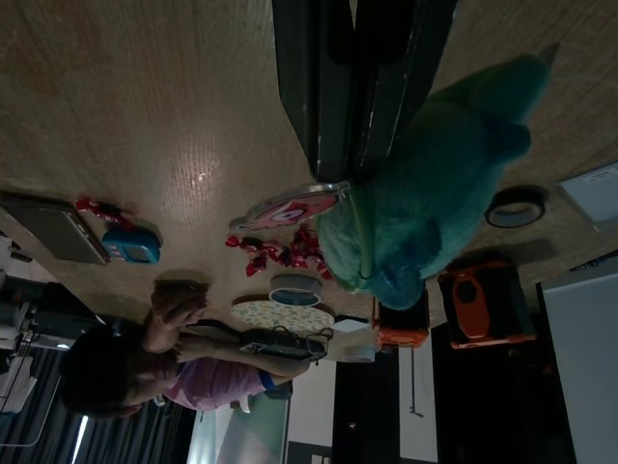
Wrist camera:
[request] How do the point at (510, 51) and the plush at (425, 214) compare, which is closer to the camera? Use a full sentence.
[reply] Between the point at (510, 51) and the plush at (425, 214), the one more in the foreground is the plush at (425, 214).
